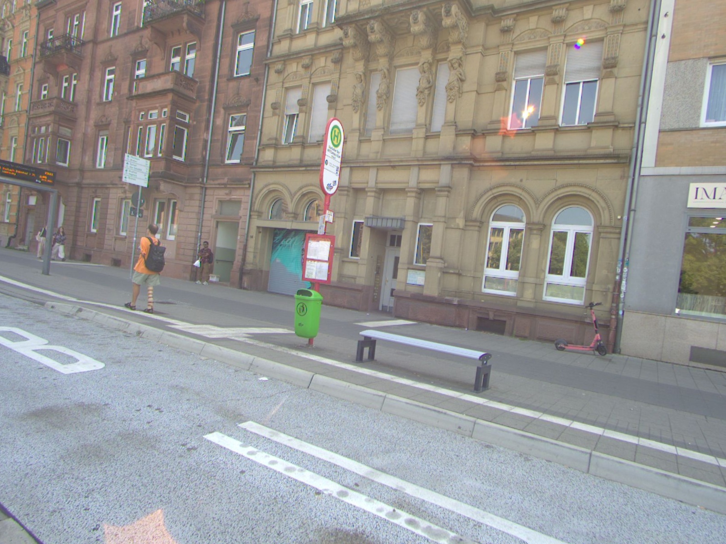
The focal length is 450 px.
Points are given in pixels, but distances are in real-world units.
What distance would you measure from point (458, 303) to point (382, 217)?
355cm

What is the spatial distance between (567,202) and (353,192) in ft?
22.6

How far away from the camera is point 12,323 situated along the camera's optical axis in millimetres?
7237

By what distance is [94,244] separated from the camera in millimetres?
25374

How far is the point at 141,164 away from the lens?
57.6 feet

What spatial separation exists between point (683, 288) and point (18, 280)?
17.4 m

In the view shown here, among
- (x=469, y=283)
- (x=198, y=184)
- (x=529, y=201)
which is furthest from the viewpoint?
(x=198, y=184)

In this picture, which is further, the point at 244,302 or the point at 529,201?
the point at 244,302

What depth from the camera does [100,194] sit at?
82.6 ft

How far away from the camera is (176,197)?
20341 millimetres

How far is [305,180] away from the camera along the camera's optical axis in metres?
17.0

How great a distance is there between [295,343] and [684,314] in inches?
361

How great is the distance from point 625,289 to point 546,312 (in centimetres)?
192

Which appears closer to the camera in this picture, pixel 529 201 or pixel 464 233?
pixel 529 201

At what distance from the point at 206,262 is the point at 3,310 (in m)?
10.8

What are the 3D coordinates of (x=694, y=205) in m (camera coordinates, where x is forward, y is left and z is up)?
(10.32, -7.77, 1.50)

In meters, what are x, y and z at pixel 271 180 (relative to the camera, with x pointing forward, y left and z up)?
(18.01, 3.63, 3.48)

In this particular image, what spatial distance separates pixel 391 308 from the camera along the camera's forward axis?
610 inches

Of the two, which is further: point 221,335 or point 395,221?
point 395,221

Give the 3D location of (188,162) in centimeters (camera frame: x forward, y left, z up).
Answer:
(2054, 787, 474)

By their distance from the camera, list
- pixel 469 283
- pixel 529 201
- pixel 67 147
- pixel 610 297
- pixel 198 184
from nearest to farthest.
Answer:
pixel 610 297 < pixel 529 201 < pixel 469 283 < pixel 198 184 < pixel 67 147

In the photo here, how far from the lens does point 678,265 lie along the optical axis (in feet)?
34.2

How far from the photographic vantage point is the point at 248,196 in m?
18.6
